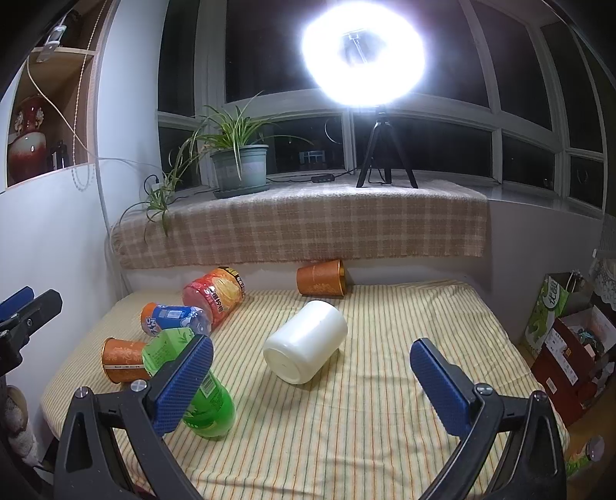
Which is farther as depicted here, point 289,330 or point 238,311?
point 238,311

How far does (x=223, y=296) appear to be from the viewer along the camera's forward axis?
1.260 feet

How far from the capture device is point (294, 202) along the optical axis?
427mm

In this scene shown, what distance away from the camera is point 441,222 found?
411mm

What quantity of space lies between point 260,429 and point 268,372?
89mm

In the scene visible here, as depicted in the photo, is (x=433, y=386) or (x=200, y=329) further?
(x=200, y=329)

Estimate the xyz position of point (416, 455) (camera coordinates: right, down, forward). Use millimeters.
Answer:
(106, 189, 162)

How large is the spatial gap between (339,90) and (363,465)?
63.6 centimetres

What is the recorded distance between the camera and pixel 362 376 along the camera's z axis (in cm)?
27.4

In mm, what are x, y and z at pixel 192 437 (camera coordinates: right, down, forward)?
(-135, 196, 193)

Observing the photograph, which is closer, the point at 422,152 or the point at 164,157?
the point at 164,157

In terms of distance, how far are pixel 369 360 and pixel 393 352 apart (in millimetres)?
37

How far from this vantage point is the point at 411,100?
35.19 inches

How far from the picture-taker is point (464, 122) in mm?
895

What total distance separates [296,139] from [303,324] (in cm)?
109.0

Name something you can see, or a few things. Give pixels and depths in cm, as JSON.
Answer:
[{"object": "white plastic cup", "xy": [306, 341], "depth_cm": 25.8}]

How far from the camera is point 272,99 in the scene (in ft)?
3.144

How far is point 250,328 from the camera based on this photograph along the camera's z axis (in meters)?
0.384
